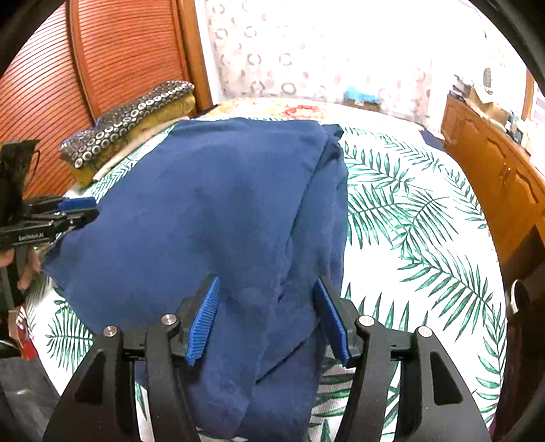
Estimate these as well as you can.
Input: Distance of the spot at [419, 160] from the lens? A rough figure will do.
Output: 0.23 meters
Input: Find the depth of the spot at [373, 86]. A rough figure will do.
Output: 1.43 meters
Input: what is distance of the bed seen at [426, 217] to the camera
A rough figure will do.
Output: 0.16 meters
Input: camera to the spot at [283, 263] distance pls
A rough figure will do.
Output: 0.13 meters
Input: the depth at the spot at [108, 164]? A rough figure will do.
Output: 0.29 meters
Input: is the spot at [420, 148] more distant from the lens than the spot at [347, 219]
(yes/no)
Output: Yes
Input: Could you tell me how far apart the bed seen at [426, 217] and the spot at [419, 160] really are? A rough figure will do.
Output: 0.12 meters
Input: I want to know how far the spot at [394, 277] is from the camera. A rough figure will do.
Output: 0.13 meters
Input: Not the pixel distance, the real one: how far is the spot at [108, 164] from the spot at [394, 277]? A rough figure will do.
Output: 0.44 meters
